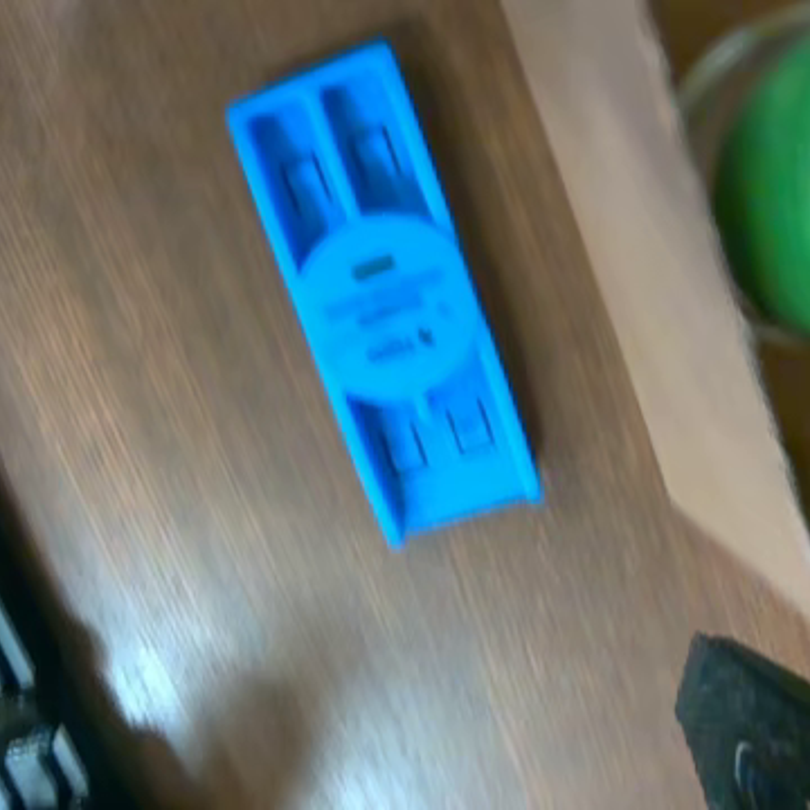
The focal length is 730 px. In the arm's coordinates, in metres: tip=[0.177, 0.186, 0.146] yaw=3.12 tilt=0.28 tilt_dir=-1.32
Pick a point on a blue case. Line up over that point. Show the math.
Blue case: pixel (329, 138)
Going straight down, the gripper lands at: (375, 442)
Gap right in the picture ≈ -0.015 m
Gap up in the picture ≈ 0.092 m
Picture right, in the arm's axes = (cos(yaw), sin(yaw)) = (cos(3.12), sin(3.12)) = (-1.000, 0.022)
Picture up, in the arm's axes = (-sin(yaw), cos(yaw)) = (-0.022, -1.000)
Move = gap right · picture right + gap up · picture up = -0.015 · (-1.000, 0.022) + 0.092 · (-0.022, -1.000) = (0.013, -0.092) m
New position = tip + move = (0.177, 0.186) + (0.013, -0.092) = (0.190, 0.094) m
Length of the move = √(0.013² + (-0.092)²) = 0.093 m
Already lined up (within 0.02 m)? 0.093 ≥ 0.02, so no
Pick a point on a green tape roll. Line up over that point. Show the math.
Green tape roll: pixel (793, 266)
Going straight down, the gripper lands at: (375, 442)
Gap right in the picture ≈ 0.097 m
Gap up in the picture ≈ 0.054 m
Picture right, in the arm's axes = (cos(yaw), sin(yaw)) = (cos(3.12), sin(3.12)) = (-1.000, 0.022)
Picture up, in the arm's axes = (-sin(yaw), cos(yaw)) = (-0.022, -1.000)
Move = gap right · picture right + gap up · picture up = 0.097 · (-1.000, 0.022) + 0.054 · (-0.022, -1.000) = (-0.098, -0.052) m
New position = tip + move = (0.177, 0.186) + (-0.098, -0.052) = (0.079, 0.134) m
Length of the move = √((-0.098)² + (-0.052)²) = 0.111 m
Already lined up (within 0.02 m)? 0.111 ≥ 0.02, so no
